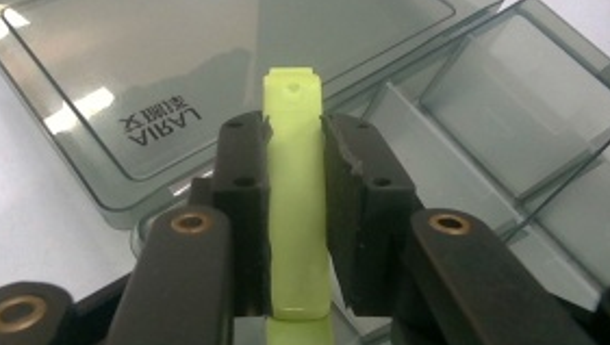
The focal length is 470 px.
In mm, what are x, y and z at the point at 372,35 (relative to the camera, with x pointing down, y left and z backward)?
(-67, -32, -239)

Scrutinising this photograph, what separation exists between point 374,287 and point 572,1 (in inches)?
11.17

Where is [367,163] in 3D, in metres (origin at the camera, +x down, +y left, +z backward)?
(-0.002, -0.012, -0.093)

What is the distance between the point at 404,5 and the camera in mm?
257

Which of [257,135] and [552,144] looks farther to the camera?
[552,144]

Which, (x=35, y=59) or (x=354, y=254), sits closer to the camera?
(x=354, y=254)

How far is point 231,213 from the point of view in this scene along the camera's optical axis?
8.3 centimetres

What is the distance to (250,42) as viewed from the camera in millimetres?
216

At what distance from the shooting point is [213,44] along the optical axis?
0.210 metres

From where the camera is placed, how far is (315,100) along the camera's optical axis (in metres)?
0.119

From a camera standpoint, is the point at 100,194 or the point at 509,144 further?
the point at 509,144

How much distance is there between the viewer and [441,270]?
2.69 inches

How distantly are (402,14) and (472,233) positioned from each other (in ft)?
0.653

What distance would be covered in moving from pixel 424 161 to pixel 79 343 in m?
0.131

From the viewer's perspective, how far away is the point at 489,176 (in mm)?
212

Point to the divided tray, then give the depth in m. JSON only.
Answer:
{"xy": [550, 142], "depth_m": 0.184}

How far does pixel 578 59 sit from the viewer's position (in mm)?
207

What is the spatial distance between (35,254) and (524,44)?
21.3 cm
